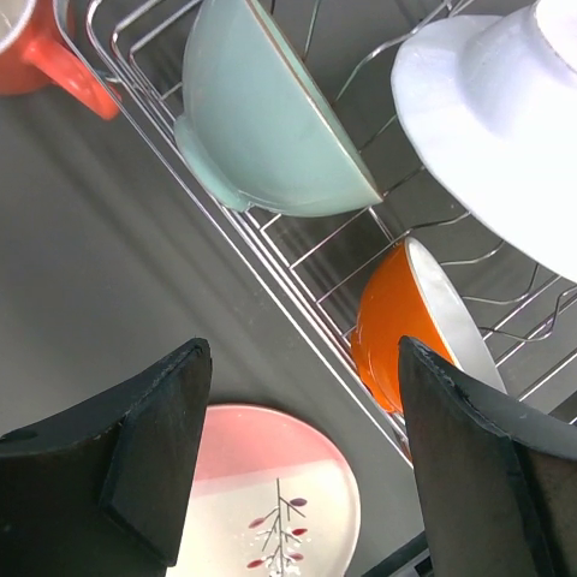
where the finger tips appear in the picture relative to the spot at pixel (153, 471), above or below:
above
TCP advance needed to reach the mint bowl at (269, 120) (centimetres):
7.0
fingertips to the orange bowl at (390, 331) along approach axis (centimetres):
4.6
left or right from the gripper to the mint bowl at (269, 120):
left
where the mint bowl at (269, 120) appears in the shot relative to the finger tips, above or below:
above
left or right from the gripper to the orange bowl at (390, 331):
right
